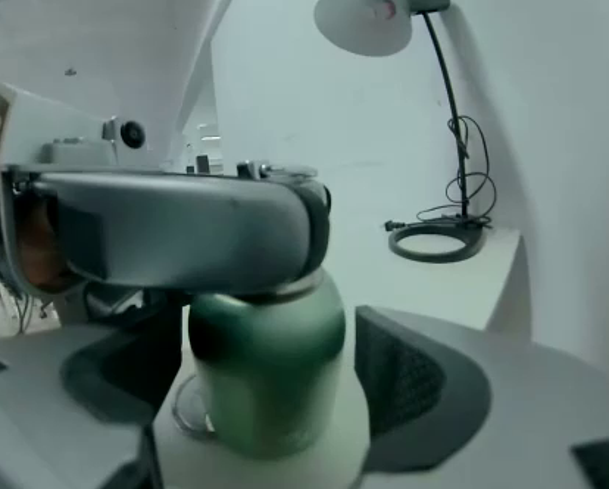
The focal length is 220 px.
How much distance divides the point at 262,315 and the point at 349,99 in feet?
2.278

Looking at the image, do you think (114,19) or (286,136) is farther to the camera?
(114,19)

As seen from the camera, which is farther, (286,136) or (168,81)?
(168,81)

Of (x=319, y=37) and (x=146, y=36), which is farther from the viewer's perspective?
(x=146, y=36)

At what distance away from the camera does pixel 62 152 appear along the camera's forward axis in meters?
0.057

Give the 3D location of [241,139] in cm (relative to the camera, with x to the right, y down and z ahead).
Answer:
(-38.7, -66.7, 127.0)

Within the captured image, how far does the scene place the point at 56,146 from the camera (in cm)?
5.4

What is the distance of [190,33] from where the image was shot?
61.95 inches

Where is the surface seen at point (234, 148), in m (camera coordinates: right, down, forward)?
(-0.481, -0.673, 1.409)

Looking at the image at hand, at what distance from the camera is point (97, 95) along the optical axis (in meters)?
2.222

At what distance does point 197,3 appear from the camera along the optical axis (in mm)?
1250

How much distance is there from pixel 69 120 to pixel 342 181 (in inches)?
27.73

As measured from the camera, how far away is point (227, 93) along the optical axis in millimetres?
1330

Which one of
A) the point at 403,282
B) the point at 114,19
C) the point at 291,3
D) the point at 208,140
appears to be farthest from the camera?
the point at 208,140

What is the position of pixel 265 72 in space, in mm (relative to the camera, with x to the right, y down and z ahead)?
(-162, -831, 873)

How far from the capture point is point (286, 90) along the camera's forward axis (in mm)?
796

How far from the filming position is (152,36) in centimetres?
212.6

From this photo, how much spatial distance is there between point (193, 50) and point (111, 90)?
8.054 feet

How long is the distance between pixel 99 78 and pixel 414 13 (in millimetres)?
4541

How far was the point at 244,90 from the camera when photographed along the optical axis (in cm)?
109.0

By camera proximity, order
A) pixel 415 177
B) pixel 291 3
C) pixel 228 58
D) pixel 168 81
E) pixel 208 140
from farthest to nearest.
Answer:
pixel 208 140, pixel 168 81, pixel 228 58, pixel 291 3, pixel 415 177

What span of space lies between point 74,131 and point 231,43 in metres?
1.698

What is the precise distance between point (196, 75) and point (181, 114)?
5.663ft
